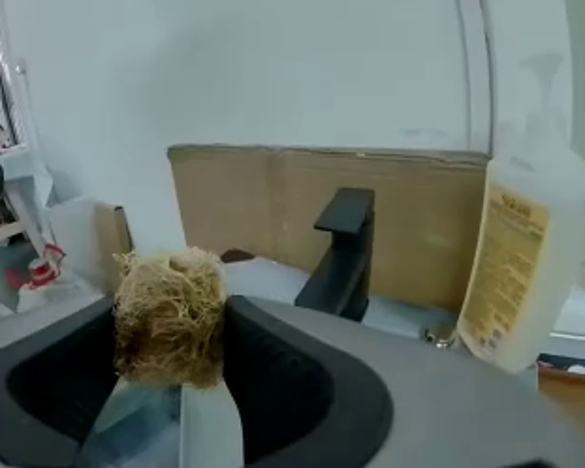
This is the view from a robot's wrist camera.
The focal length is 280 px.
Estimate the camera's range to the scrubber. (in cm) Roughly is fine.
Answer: 9
